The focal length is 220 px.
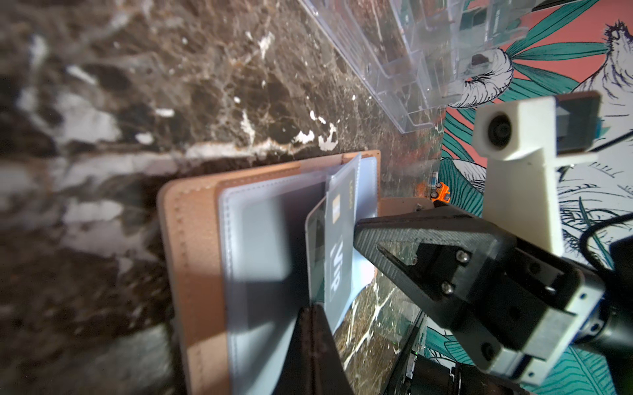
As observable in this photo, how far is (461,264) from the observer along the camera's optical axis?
5.25 inches

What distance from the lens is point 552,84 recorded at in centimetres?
52.9

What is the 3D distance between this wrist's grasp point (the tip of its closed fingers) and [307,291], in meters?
0.012

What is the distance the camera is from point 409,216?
5.84 inches

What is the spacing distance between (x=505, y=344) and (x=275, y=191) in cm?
14.0

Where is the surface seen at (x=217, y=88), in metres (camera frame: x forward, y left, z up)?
(0.070, 0.030, 0.031)

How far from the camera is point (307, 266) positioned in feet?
0.339

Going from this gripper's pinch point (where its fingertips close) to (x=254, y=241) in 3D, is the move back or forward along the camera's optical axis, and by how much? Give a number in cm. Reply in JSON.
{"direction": "back", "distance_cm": 1.7}

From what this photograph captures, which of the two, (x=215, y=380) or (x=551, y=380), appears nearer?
(x=215, y=380)

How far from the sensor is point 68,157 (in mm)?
46

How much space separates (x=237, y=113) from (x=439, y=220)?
0.131 metres

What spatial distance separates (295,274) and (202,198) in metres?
0.053

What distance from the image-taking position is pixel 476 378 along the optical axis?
1.058 ft

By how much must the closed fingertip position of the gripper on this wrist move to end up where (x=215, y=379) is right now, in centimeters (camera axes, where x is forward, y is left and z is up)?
(-2.3, 3.1, -0.7)

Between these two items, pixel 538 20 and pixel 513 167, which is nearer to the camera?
pixel 513 167

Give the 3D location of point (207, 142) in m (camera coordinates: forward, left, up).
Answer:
(0.069, 0.032, 0.014)

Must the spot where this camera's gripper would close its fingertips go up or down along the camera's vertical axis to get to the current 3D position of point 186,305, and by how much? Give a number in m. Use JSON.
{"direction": "up", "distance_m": 0.021}

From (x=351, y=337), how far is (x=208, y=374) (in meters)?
0.143

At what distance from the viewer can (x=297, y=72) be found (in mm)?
100

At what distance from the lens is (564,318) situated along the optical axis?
105mm

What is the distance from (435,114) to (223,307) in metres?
0.489

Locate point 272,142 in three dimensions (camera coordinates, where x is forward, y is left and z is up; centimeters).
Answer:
(9.2, 1.6, 1.9)

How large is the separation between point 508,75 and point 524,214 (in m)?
0.663

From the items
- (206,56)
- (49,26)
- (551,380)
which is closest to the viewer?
(49,26)

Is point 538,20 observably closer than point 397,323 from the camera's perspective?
No

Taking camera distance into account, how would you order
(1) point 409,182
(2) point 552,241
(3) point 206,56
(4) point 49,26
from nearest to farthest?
(4) point 49,26 → (3) point 206,56 → (2) point 552,241 → (1) point 409,182

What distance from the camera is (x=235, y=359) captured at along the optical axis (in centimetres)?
7.8
